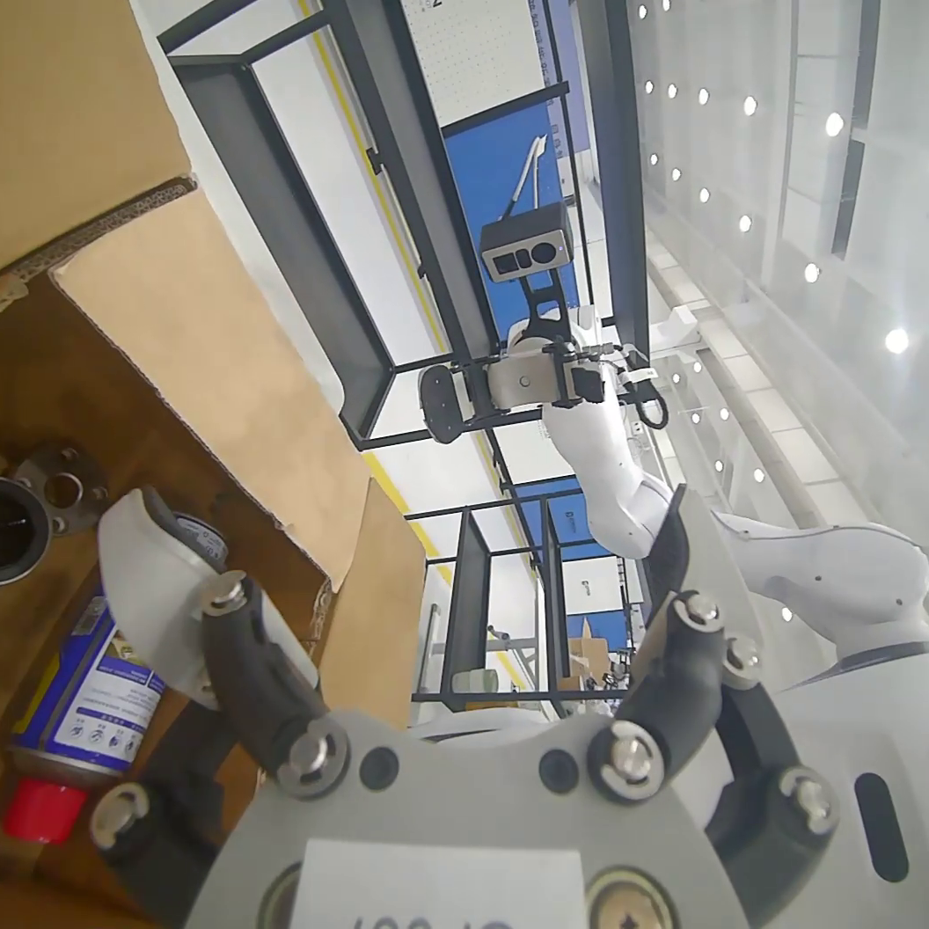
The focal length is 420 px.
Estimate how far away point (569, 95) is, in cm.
210.1
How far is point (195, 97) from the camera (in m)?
0.705
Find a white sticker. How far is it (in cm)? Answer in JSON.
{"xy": [353, 885], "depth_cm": 4.5}
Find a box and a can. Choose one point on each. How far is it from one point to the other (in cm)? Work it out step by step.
Box: at (98, 308), depth: about 15.2 cm
Can: at (79, 734), depth: about 19.8 cm
Offset in the image plane: about 20.5 cm
Depth offset = 19.8 - 15.2 = 4.6 cm
Straight-line distance = sqrt(offset in the image plane^2 + depth offset^2) = sqrt(20.5^2 + 4.6^2) = 21.0 cm
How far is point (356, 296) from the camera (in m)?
1.168
